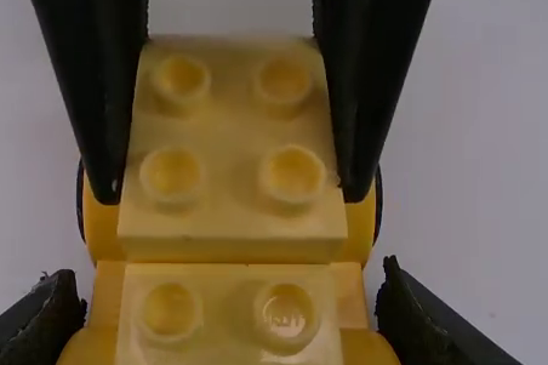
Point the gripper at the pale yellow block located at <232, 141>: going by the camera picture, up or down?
Up
